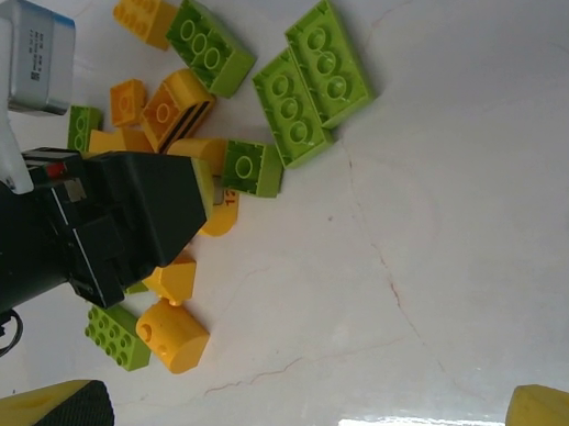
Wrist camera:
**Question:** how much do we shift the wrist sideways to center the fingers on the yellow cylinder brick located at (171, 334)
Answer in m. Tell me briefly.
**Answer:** That's 0.094 metres left.

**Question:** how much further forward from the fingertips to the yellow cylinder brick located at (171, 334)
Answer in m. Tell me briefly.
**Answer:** 0.173 metres ahead.

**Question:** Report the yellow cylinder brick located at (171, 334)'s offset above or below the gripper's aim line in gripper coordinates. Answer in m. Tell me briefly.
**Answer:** Shift 0.118 metres down.

